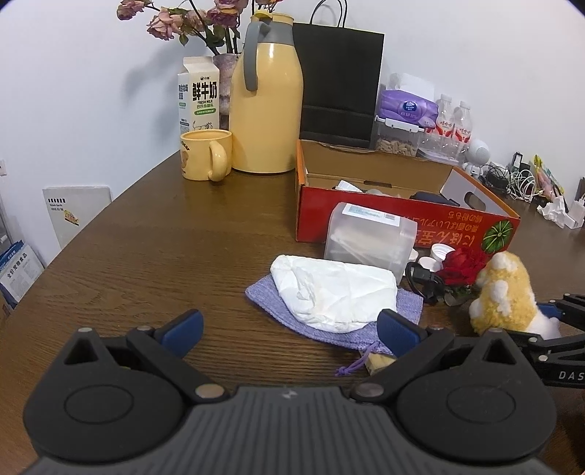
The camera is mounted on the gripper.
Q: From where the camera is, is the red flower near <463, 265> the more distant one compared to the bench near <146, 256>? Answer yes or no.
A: No
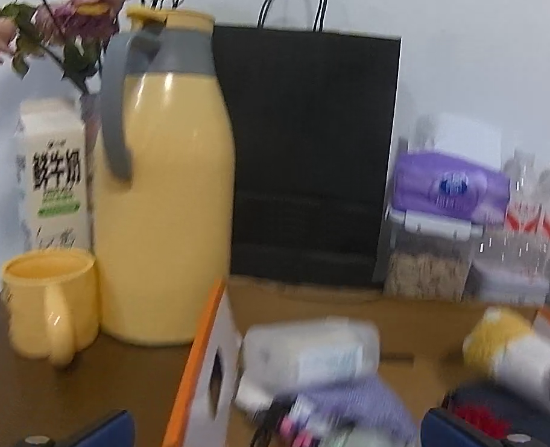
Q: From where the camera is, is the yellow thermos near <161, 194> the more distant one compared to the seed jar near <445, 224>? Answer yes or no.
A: No
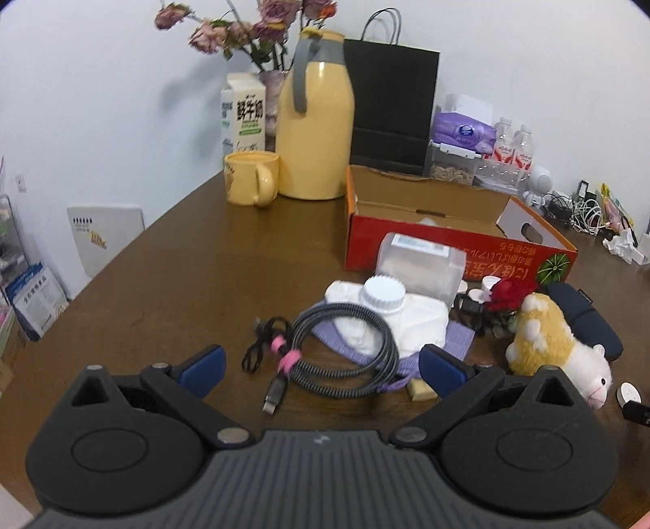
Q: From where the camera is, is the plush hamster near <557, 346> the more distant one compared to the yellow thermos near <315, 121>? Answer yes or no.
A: No
